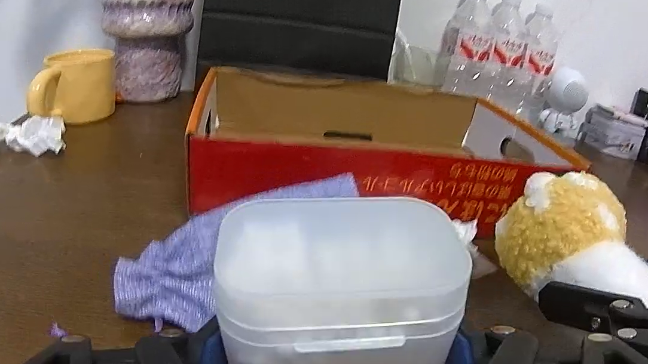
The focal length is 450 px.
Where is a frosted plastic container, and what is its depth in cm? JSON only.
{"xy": [342, 301], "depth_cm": 9.7}
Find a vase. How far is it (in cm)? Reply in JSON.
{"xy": [146, 10], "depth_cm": 49.4}
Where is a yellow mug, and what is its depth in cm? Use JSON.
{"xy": [73, 88], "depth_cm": 43.8}
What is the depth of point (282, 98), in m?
0.487
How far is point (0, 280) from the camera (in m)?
0.213
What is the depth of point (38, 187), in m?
0.318
